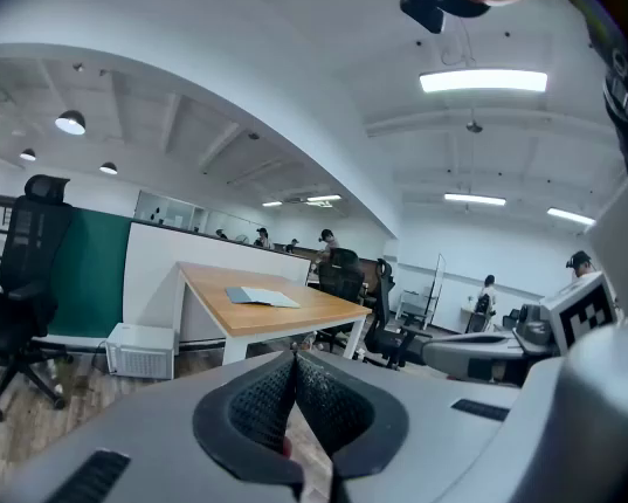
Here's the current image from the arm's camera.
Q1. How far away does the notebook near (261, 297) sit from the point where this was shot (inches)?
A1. 29.1 inches.

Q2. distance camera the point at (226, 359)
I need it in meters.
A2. 0.456 meters.

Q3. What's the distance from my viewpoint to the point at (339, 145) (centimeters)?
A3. 245.5 centimeters.

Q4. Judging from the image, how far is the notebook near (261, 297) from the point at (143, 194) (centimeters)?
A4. 674.6 centimeters.

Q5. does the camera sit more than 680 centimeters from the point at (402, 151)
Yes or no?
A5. No.

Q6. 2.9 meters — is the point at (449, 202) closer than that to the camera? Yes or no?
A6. No.

